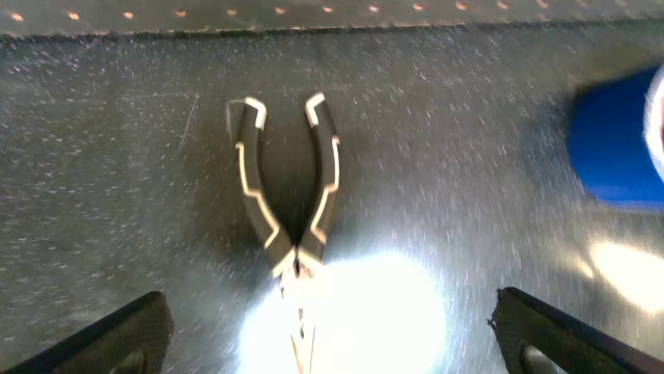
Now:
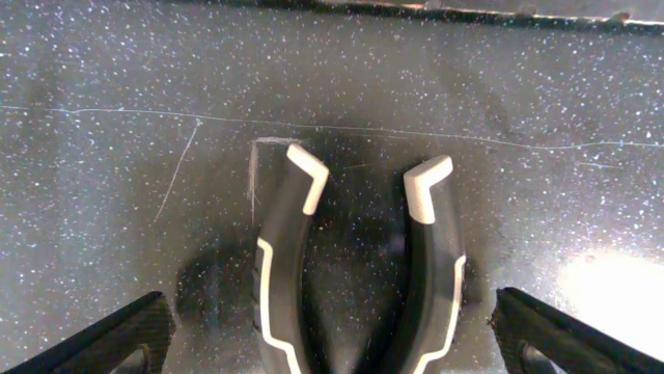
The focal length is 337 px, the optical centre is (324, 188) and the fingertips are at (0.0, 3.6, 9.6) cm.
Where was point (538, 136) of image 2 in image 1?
[370, 84]
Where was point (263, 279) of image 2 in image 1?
[240, 162]
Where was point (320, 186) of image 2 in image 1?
[263, 113]
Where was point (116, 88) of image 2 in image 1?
[151, 84]
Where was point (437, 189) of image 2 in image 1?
[317, 107]
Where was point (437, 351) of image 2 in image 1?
[332, 186]
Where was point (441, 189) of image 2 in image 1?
[319, 108]
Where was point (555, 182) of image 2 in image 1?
[383, 105]
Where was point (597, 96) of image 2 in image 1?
[395, 61]
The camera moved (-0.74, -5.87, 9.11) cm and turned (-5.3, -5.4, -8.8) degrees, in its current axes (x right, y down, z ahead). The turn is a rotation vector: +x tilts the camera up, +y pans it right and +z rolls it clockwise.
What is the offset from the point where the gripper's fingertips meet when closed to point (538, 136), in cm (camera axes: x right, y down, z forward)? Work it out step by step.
Same point in image 1: (370, 84)
Lens distortion: small
With the camera's turn undone = (370, 84) rotated by (5.3, 5.4, 8.8) degrees = (424, 58)
Parallax in x = 424 − 538 = -114 px
Pixels from centre = 424 − 324 = 100 px
Depth = (focal length × move right − pixels from centre × move ahead) ÷ parallax = (337 × (-0.74) − 100 × 9.11) ÷ (-114) = (-249.38 − 911) ÷ (-114) = -1160.38 ÷ (-114) = 10.2 cm
Right of the camera = (x − centre x) × depth ÷ focal length = (538 − 324) × 10.2 ÷ 337 = 6.5 cm
Down from the camera = (y − centre y) × depth ÷ focal length = (136 − 188) × 10.2 ÷ 337 = -1.6 cm
From the fingertips = (right, down, depth) − fingertips = (6.5, -1.6, 10.2) − (0.0, 3.6, 9.6) = (6.5, -5.2, 0.6) cm
Between the fingers? no
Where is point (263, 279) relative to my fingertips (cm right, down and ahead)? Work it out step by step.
Same point in image 1: (240, 162)
Lens distortion: small
With the camera's turn undone = (240, 162) rotated by (5.3, 5.4, 8.8) degrees = (279, 121)
Parallax in y = 121 − 279 = -158 px
Pixels from centre = 121 − 188 = -67 px
Depth = (focal length × move down − pixels from centre × move ahead) ÷ parallax = (337 × (-5.87) − (-67) × 9.11) ÷ (-158) = (-1978.19 − (-610.37)) ÷ (-158) = -1367.82 ÷ (-158) = 8.7 cm
Right of the camera = (x − centre x) × depth ÷ focal length = (263 − 324) × 8.7 ÷ 337 = -1.6 cm
Down from the camera = (y − centre y) × depth ÷ focal length = (279 − 188) × 8.7 ÷ 337 = 2.3 cm
From the fingertips = (right, down, depth) − fingertips = (-1.6, 2.3, 8.7) − (0.0, 3.6, 9.6) = (-1.6, -1.3, -0.9) cm
Between the fingers? maybe
